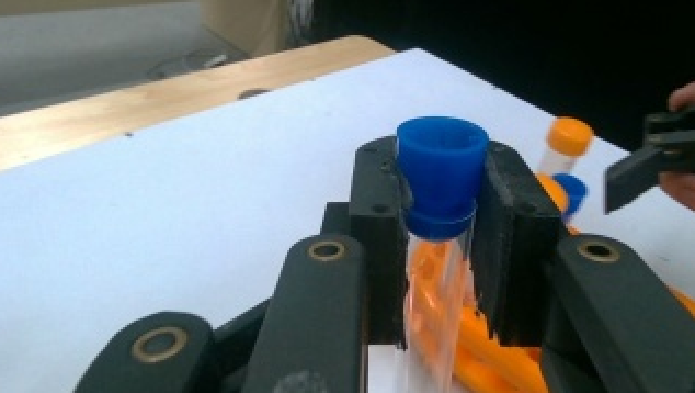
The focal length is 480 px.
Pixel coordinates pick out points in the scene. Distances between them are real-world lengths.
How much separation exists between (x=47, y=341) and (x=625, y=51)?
1.123 metres

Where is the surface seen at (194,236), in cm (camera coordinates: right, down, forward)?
(-9.8, 2.5, 31.4)

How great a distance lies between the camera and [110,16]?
215.8cm

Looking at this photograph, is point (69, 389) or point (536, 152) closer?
point (69, 389)

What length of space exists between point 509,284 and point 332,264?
0.032 meters

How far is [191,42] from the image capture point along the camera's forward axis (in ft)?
6.696

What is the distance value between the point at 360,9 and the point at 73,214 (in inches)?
50.20

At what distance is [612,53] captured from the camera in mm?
1002

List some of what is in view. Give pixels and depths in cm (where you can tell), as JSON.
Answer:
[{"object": "blue-capped tube", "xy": [437, 238], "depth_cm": 9.7}, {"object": "blue cap", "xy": [441, 172], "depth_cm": 9.1}, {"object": "clear tube", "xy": [437, 271]}]

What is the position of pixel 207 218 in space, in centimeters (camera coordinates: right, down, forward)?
(-9.3, 1.4, 32.7)

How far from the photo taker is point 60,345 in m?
0.246

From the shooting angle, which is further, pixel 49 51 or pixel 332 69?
pixel 49 51

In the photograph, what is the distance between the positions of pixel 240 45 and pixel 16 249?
1877 millimetres

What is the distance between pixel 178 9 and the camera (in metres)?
2.297

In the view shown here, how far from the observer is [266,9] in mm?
1829

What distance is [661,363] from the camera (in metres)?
0.049

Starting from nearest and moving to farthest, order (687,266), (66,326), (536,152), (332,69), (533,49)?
(66,326) < (687,266) < (536,152) < (332,69) < (533,49)

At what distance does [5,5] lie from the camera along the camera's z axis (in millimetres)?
1276
